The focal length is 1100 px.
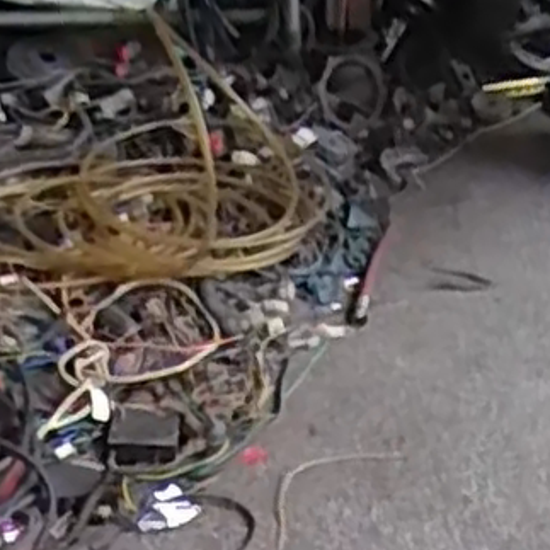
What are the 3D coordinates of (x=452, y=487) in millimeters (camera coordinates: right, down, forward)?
(168, 202, 1021)

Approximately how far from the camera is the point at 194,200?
1.501 meters

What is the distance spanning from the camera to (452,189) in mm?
1573

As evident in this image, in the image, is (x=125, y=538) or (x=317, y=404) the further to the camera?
(x=317, y=404)

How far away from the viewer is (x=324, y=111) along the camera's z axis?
1754 mm

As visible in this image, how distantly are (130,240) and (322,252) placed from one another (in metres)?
0.236

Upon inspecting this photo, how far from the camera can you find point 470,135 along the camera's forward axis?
1.787 metres

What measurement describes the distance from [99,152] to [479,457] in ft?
2.885

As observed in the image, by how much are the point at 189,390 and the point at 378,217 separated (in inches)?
18.34

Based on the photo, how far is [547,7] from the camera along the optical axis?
202.3 cm

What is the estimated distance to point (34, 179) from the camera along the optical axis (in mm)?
1532

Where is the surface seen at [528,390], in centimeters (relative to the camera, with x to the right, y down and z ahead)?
(27.4, 12.4, 115.9)

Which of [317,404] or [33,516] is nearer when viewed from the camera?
[33,516]

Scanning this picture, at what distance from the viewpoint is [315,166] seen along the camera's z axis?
5.226 feet

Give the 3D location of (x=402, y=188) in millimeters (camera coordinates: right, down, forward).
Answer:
(184, -124, 1579)

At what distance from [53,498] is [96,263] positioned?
0.424 meters

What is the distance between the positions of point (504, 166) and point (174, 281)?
0.583 meters

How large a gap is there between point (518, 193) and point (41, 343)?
0.718 meters

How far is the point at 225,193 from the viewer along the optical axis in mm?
1486

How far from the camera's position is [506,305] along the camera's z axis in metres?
1.296
